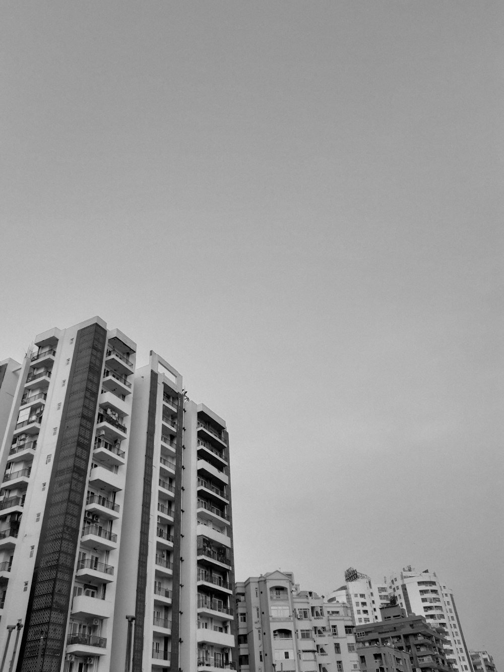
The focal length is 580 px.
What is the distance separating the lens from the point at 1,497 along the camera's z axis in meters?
56.1

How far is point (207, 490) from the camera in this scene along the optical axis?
7125cm

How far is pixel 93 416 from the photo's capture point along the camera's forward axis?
58219 millimetres

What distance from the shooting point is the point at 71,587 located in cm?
4825

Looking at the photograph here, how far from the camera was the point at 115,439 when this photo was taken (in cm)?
6144

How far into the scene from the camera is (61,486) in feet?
172

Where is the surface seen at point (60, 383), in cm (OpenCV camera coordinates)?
(-2020, 500, 6112)

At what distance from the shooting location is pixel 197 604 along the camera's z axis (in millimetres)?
62719

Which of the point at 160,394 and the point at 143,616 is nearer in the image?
the point at 143,616

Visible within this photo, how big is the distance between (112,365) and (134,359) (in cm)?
401

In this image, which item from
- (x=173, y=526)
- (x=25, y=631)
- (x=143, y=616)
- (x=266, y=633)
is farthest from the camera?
(x=266, y=633)

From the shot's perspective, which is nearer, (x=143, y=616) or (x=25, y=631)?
(x=25, y=631)

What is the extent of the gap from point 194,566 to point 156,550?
5689 mm

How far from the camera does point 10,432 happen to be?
2360 inches

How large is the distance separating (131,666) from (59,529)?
13540 millimetres

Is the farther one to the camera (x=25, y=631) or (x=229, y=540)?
(x=229, y=540)

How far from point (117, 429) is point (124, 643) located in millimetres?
19841

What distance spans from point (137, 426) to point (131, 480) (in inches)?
257

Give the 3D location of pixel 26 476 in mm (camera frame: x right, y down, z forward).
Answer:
(-21711, 13488, 55719)

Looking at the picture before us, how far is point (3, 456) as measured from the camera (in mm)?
57906

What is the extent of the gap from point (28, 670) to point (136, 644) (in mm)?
10882

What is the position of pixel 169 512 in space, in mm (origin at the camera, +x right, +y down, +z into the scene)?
(-9230, 19638, 64438)

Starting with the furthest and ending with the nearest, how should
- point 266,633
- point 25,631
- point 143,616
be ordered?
point 266,633 → point 143,616 → point 25,631
